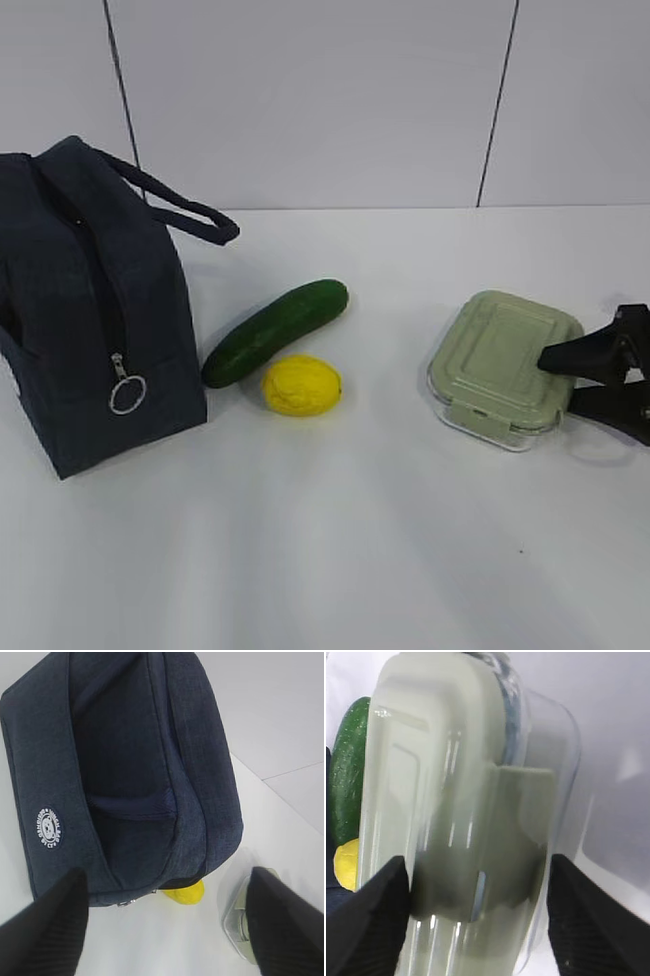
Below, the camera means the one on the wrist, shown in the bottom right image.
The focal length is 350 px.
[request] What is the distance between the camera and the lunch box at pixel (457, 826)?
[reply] 0.095 meters from the camera.
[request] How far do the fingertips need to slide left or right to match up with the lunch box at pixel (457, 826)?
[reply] 0.005 meters to the left.
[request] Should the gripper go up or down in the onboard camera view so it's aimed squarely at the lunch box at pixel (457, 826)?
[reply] Nudge it up.
